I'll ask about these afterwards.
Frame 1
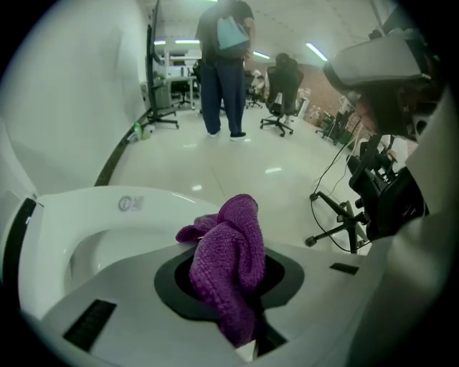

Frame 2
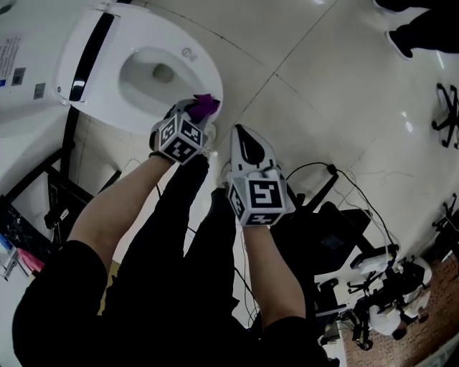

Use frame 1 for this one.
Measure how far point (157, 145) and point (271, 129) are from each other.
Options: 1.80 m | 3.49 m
1.80 m
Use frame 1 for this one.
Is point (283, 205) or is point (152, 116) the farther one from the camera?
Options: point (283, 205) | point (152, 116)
point (152, 116)
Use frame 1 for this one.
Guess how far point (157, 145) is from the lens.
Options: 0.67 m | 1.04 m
1.04 m
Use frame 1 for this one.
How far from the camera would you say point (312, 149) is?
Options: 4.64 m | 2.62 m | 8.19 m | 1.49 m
1.49 m
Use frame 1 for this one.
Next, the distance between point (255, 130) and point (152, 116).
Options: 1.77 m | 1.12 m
1.77 m
